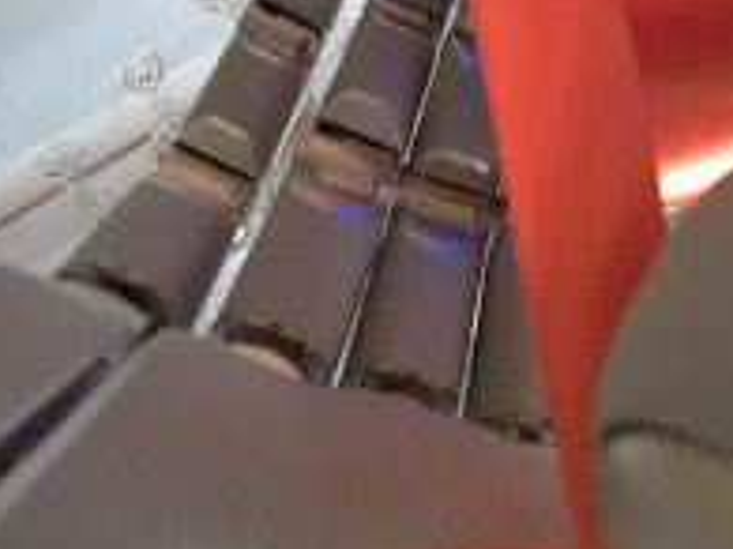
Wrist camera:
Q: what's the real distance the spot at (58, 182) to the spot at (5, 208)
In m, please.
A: 0.026 m
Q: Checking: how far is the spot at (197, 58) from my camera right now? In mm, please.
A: 431 mm
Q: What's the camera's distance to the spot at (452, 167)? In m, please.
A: 0.120 m
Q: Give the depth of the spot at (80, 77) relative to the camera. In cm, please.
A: 41.7 cm
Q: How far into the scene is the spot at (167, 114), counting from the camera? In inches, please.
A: 17.3 in
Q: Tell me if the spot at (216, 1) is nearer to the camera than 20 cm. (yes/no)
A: no
